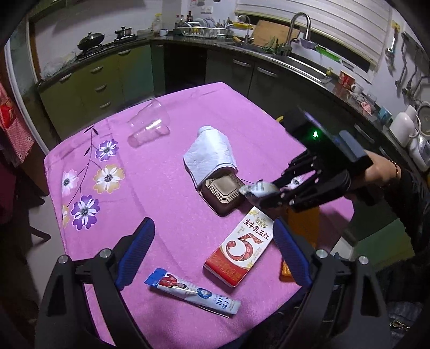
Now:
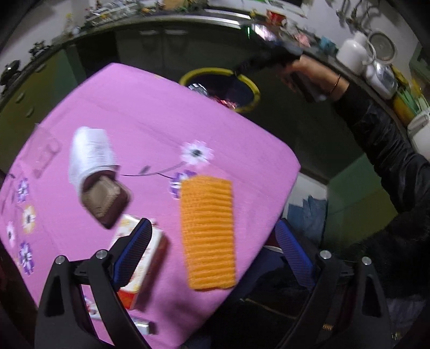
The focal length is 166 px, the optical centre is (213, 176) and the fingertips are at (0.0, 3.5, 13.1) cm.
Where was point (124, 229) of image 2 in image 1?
[252, 217]
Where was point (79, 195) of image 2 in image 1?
[203, 179]
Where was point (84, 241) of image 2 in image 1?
[191, 219]
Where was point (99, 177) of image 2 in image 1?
[229, 172]
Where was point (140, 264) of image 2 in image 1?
[259, 246]
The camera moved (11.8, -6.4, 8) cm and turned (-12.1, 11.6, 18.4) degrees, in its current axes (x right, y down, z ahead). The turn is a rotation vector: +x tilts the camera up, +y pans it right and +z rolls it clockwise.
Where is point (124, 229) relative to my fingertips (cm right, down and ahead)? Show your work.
In image 1: (252, 217)
Lens distortion: too large to triangulate
Estimated depth ≈ 16.5 cm
Right of the camera ≈ -10.3 cm
Down from the camera ≈ 6.1 cm
From the fingertips = (right, down, depth) - fingertips = (-10.3, 6.1, 16.5) - (0.0, 3.5, 13.1) = (-10.3, 2.6, 3.4) cm
Would the fingertips close on that exact spot? no
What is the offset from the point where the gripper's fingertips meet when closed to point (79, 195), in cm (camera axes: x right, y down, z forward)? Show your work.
In image 1: (203, 179)
Lens distortion: too large to triangulate
Estimated depth ≈ 18.3 cm
Right of the camera ≈ -19.5 cm
Down from the camera ≈ 2.8 cm
From the fingertips = (right, down, depth) - fingertips = (-19.5, 2.8, 18.3) - (0.0, 3.5, 13.1) = (-19.5, -0.7, 5.2) cm
Would the fingertips close on that exact spot? no
